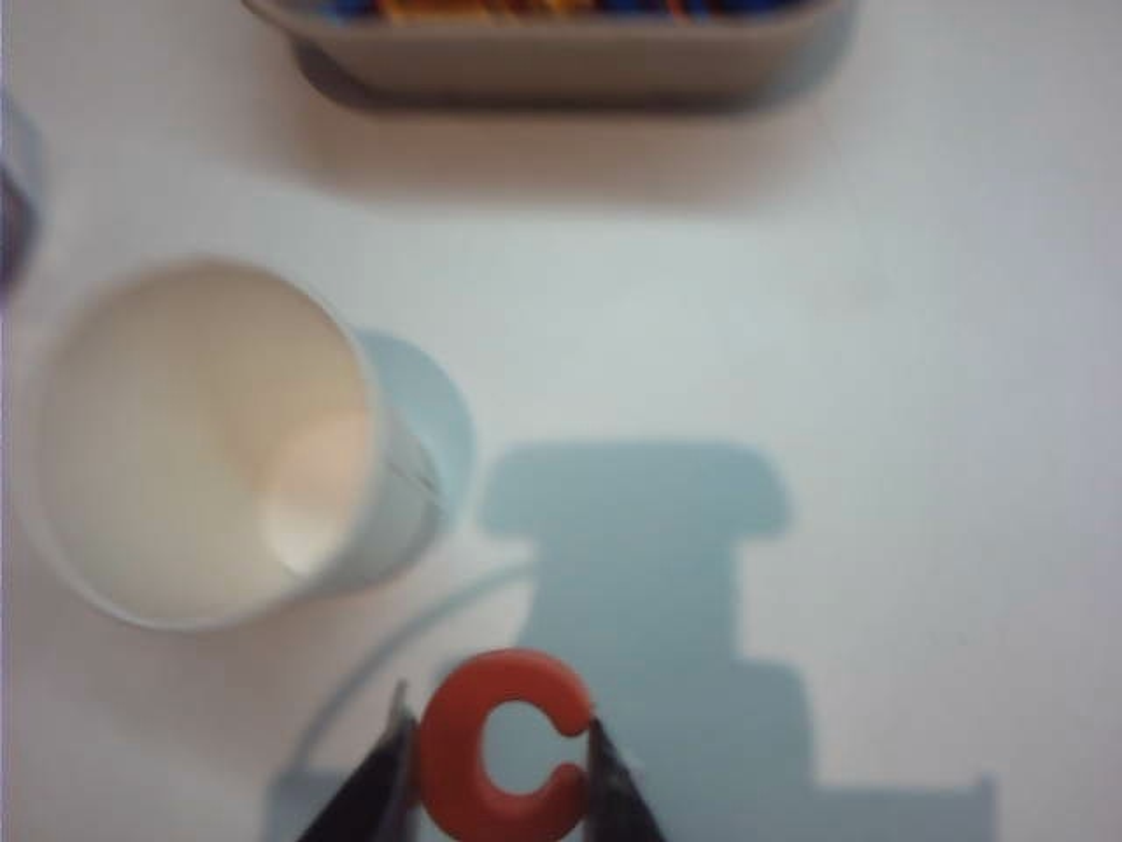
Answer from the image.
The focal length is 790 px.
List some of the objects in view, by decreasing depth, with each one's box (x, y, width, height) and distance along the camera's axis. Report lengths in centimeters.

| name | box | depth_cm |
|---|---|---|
| dark purple object | [0, 168, 35, 121] | 26.3 |
| beige tray | [244, 0, 599, 103] | 22.4 |
| white cup | [14, 260, 426, 370] | 20.8 |

